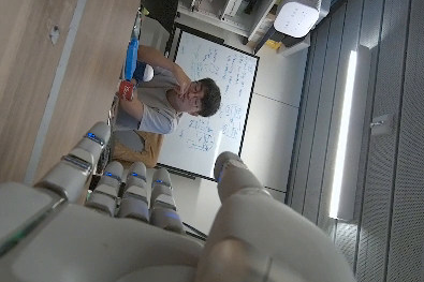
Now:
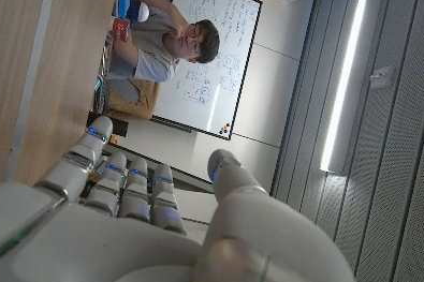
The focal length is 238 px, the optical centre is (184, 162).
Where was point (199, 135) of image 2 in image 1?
[202, 182]
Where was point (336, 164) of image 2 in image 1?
[345, 211]
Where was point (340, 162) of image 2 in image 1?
[350, 209]
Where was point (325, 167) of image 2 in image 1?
[334, 215]
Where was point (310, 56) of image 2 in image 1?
[309, 104]
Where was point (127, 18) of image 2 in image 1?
[133, 79]
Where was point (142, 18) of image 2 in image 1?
[147, 78]
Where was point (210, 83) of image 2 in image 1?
[213, 131]
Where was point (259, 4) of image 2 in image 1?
[256, 59]
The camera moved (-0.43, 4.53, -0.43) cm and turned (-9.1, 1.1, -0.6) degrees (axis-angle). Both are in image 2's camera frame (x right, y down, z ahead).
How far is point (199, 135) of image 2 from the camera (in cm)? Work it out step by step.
Match in image 1: (202, 182)
Lens distortion: small
Without the rotation = (202, 182) rotated by (9.1, -1.1, 0.6) degrees = (197, 144)
Disparity in y = 144 - 135 = 9 px, too small to triangulate
Depth ≈ 218.6 cm
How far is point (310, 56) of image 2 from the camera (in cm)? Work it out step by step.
Match in image 1: (309, 104)
Lens distortion: small, but non-square pixels can throw off triangulation
Depth ≈ 227.6 cm
